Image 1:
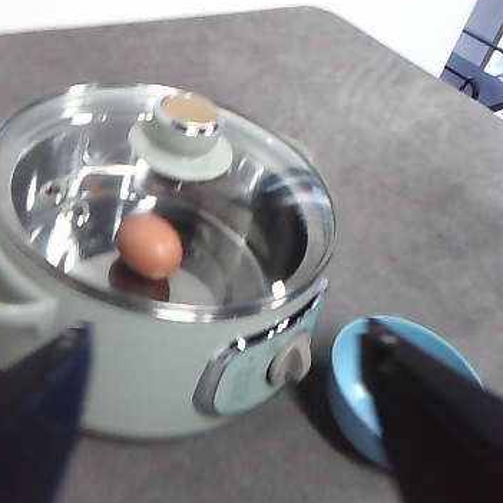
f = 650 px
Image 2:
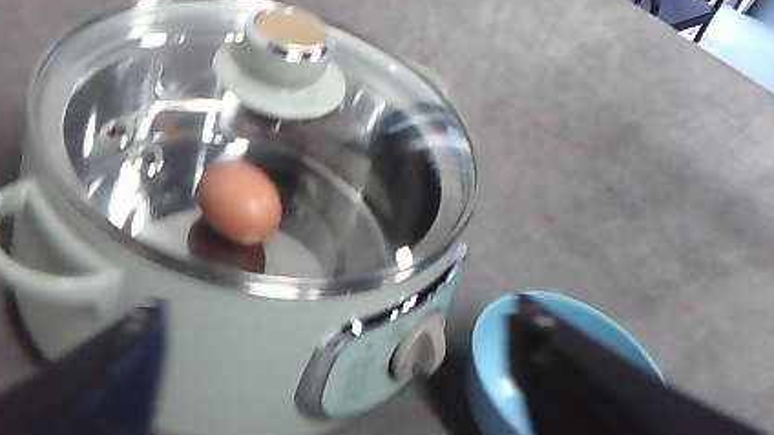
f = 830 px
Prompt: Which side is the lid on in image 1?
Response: Left

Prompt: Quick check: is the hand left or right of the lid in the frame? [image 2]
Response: Right

